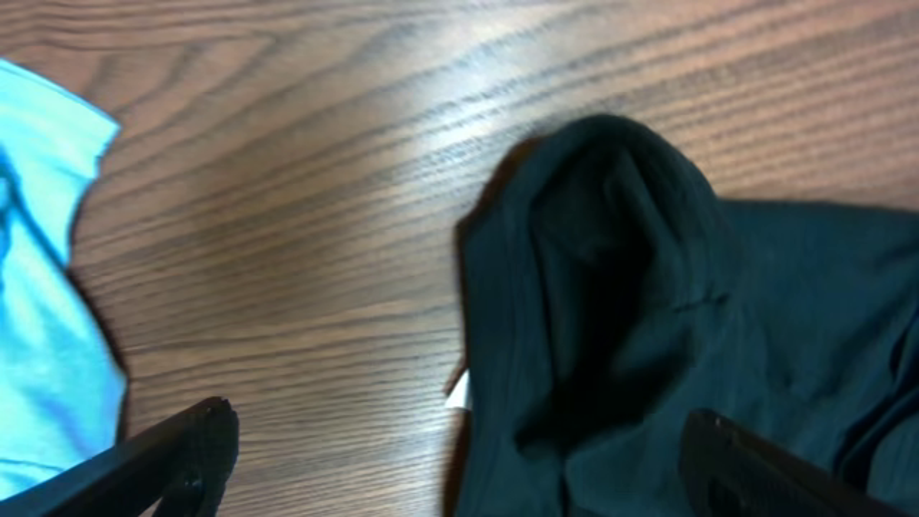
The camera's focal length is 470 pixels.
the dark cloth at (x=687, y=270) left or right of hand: right
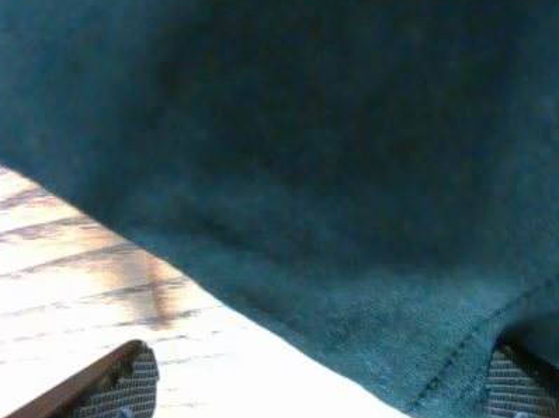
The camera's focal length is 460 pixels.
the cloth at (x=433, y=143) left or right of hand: right
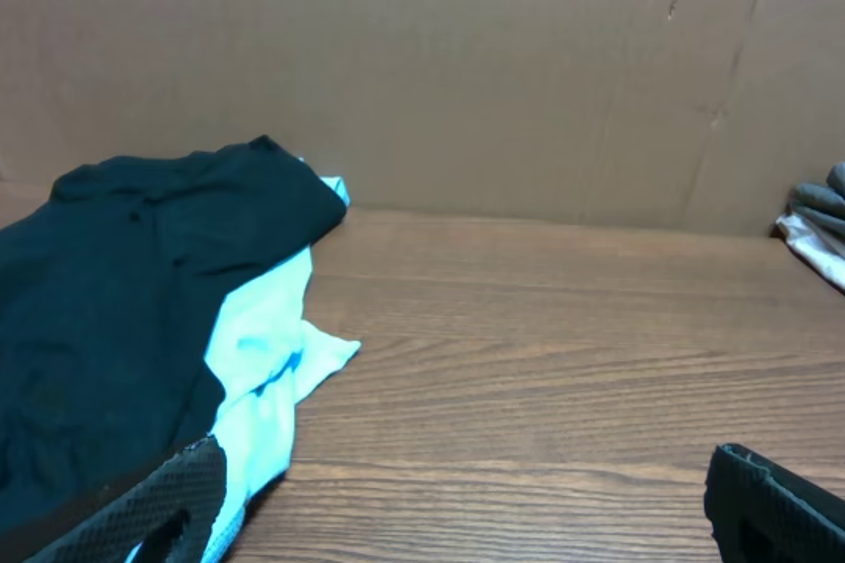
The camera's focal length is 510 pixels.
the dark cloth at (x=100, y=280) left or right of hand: left
